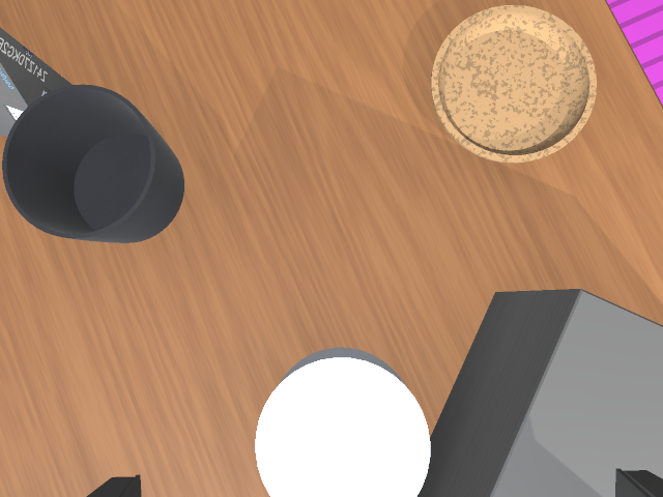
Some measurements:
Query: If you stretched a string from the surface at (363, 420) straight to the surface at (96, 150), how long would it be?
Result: Approx. 15.2 cm.
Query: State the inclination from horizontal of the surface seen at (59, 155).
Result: Approx. 86 degrees.
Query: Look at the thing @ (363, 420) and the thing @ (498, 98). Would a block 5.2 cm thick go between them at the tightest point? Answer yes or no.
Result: Yes.
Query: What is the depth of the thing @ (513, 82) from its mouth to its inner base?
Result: Approx. 0.8 cm.
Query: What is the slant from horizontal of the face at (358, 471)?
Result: Approx. 0 degrees.
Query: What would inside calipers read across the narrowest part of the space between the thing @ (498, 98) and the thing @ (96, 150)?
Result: Approx. 10.4 cm.
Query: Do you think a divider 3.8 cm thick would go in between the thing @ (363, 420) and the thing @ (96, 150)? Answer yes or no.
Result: Yes.
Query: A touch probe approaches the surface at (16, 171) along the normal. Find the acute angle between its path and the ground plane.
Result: Approx. 2 degrees.
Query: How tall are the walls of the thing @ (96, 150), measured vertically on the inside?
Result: Approx. 4.2 cm.
